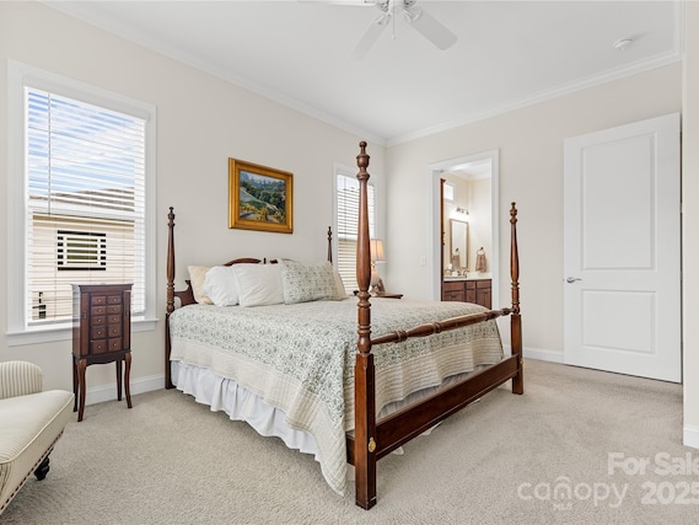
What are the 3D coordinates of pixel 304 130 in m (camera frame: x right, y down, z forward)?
(-0.52, -1.50, 4.40)

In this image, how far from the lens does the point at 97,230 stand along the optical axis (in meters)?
2.91

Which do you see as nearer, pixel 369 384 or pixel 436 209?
pixel 369 384

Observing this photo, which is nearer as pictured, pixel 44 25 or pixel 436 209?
pixel 44 25

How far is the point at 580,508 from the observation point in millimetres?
1663

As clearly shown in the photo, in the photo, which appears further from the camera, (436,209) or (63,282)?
(436,209)

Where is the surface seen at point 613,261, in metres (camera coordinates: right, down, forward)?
(2.45, -0.01, 3.65)

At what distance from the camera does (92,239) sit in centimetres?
289

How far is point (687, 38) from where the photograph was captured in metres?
2.20

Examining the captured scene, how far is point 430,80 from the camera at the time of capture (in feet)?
12.6

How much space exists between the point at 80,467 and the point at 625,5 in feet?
14.6

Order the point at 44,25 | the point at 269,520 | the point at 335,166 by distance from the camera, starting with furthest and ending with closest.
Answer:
1. the point at 335,166
2. the point at 44,25
3. the point at 269,520

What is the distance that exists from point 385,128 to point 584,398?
377 cm

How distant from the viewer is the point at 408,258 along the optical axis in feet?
17.5

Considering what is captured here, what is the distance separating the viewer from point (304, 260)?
14.4ft

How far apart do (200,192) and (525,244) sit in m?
3.38

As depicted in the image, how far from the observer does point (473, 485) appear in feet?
5.94

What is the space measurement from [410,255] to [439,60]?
2.49 meters

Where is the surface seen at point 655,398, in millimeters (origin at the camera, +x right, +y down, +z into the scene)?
(2294, 1023, 2965)

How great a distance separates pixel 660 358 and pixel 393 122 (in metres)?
3.69

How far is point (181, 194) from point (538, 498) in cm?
324

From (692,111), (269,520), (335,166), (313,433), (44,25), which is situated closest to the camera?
(269,520)

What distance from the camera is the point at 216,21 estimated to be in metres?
2.91
